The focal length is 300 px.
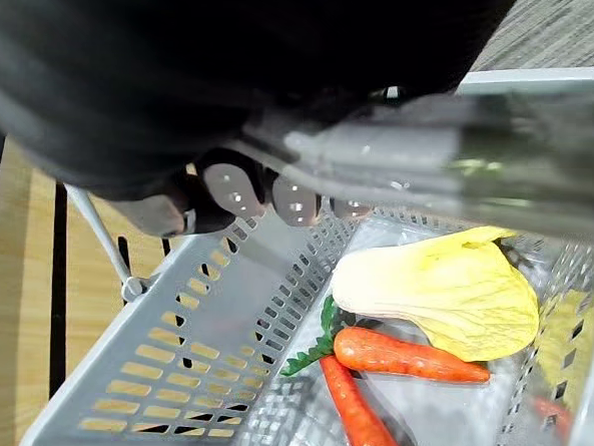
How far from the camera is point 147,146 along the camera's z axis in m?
0.061

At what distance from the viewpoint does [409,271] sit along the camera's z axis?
267mm

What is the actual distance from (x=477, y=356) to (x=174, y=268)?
22.7 centimetres

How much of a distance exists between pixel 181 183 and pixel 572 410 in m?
0.138

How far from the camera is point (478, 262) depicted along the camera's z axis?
23.8 cm

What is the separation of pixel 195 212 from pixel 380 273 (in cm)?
22.3

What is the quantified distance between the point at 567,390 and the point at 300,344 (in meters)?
0.231

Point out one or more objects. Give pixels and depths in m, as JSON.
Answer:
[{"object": "yellow cabbage leaf", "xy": [439, 288], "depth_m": 0.248}, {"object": "handle", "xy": [464, 151], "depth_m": 0.046}]

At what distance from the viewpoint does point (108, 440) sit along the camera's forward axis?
193mm

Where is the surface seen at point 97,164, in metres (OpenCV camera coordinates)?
(-0.041, -0.012, 0.062)

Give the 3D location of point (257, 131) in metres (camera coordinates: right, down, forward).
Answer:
(-0.009, -0.020, 0.066)

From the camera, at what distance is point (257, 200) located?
8.9cm

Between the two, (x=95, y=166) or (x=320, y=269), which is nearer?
(x=95, y=166)

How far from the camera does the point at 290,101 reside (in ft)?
0.212

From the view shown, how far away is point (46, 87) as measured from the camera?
0.048 metres

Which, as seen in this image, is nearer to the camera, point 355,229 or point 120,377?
point 120,377

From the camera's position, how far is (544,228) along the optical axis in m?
0.045

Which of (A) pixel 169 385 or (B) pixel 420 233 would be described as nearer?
(A) pixel 169 385
